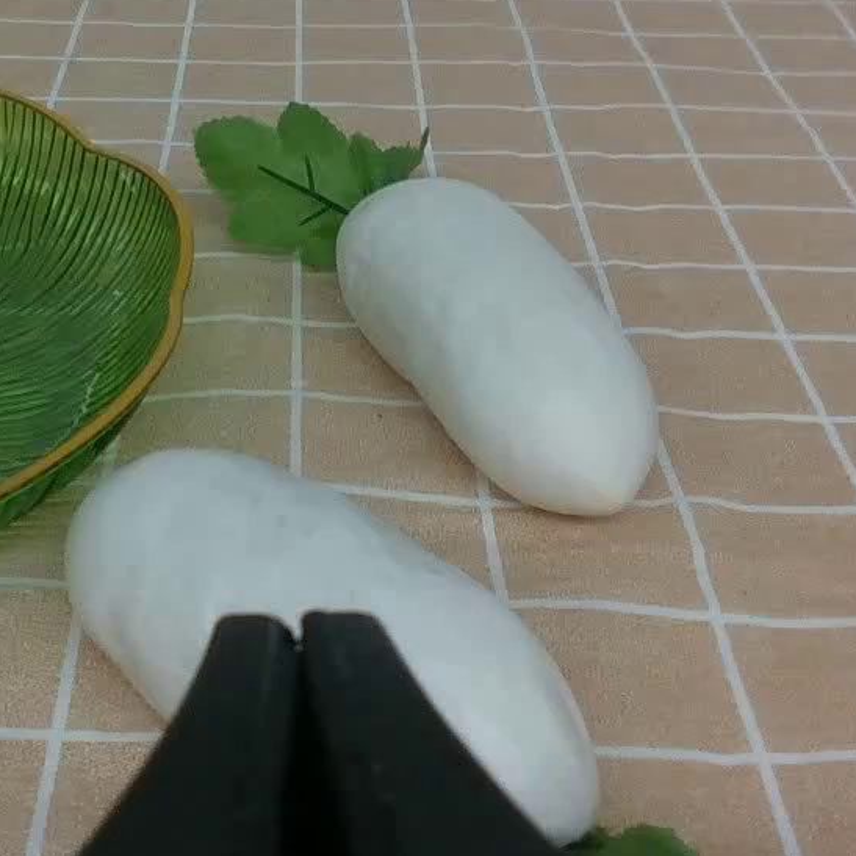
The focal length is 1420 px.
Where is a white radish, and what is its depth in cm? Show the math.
Pixel: (481, 316)
Opposite edges: (429, 407), (581, 278)
Span in pixels = √((581 − 429)² + (407 − 278)²) = 199 px
Real span ≈ 5.2 cm
Depth = focal length × real span ÷ span in pixels = 1420 × 5.2 ÷ 199 = 37.1 cm
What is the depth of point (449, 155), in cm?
52.5
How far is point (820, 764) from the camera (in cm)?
29.0
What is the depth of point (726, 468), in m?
0.37
